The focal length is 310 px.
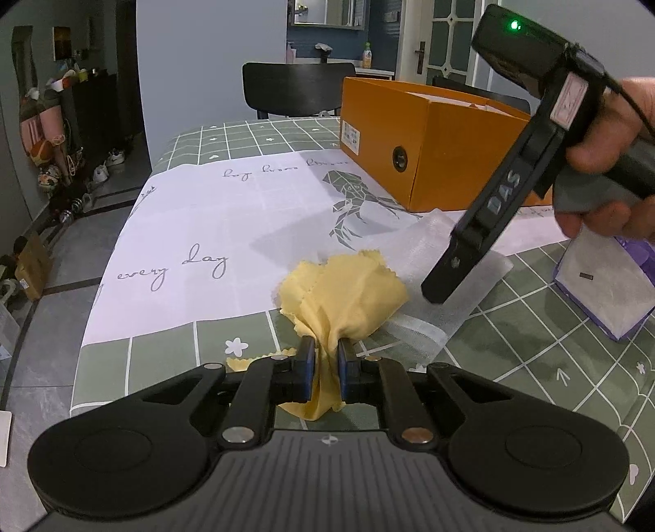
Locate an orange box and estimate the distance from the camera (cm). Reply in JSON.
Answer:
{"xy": [430, 139], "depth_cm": 25.0}

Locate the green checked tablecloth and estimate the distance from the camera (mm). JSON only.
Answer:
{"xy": [164, 360], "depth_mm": 156}

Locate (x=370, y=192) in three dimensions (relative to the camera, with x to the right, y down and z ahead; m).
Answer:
(0.045, -0.087, 0.326)

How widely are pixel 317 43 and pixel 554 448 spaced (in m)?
2.623

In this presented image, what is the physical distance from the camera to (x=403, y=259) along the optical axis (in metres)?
0.241

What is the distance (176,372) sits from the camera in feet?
0.496

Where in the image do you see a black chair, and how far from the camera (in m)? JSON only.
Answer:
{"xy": [299, 90], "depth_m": 0.894}

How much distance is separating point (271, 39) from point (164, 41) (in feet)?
2.147

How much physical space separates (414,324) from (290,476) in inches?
5.94

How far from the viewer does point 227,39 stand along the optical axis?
4.401ft

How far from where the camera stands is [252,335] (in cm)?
17.7

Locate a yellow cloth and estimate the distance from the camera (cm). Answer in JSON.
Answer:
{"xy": [344, 295], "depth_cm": 16.2}

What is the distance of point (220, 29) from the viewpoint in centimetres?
128.5

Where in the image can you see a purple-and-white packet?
(610, 287)

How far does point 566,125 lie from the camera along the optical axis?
102 millimetres

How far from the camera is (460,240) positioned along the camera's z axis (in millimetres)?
148

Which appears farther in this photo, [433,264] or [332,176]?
[332,176]

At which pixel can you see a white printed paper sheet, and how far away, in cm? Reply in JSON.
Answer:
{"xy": [246, 221], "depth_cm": 27.3}

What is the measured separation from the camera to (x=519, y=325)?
7.48 inches

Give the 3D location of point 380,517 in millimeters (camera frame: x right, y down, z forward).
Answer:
(8, 40, 37)

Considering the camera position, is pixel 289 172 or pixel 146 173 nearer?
pixel 289 172

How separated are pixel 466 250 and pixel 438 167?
0.155 metres

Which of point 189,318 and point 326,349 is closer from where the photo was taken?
point 326,349
